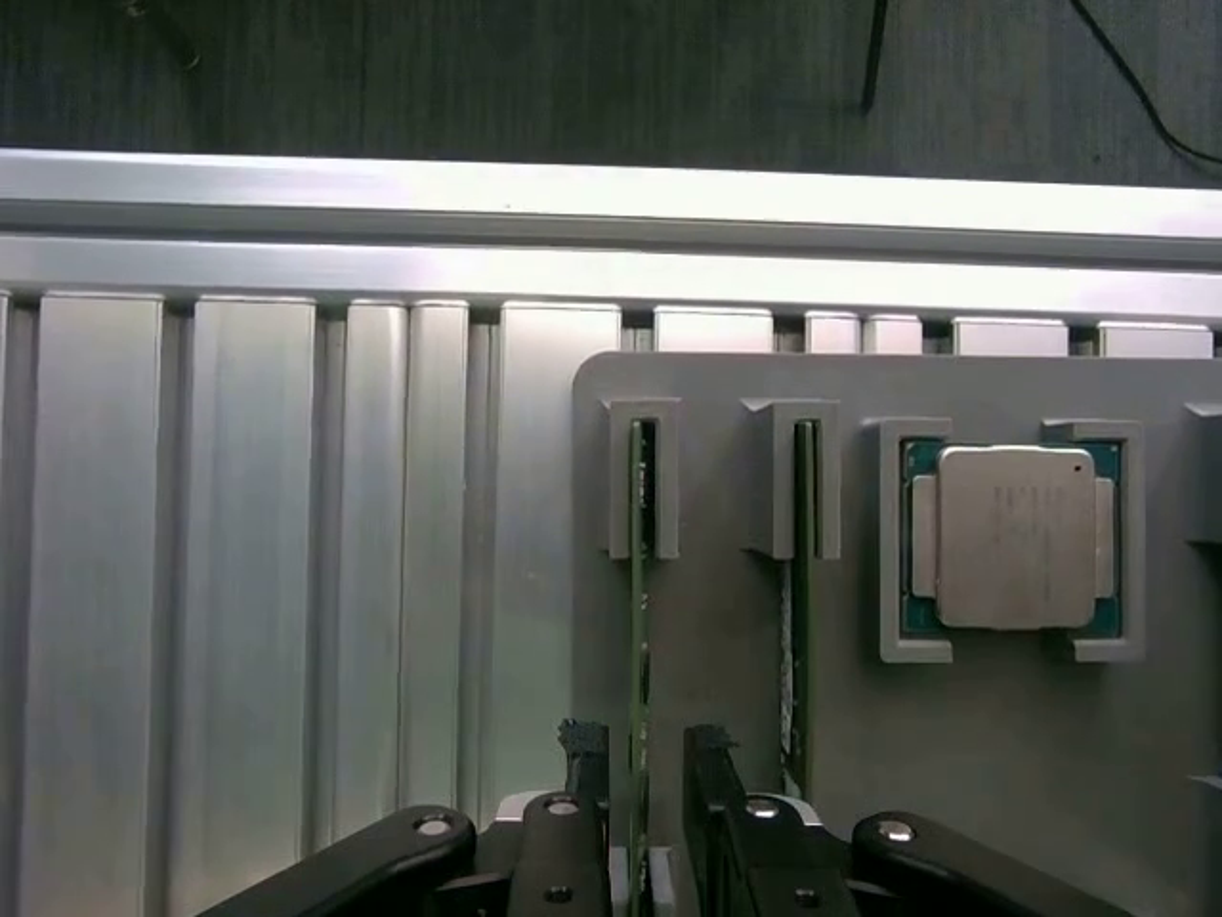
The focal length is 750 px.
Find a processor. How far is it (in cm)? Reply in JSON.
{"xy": [1012, 537], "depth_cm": 17.6}
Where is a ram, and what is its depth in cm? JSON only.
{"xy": [638, 553], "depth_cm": 16.6}
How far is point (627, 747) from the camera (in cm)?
18.6
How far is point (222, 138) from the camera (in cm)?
102.1
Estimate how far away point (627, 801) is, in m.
0.183
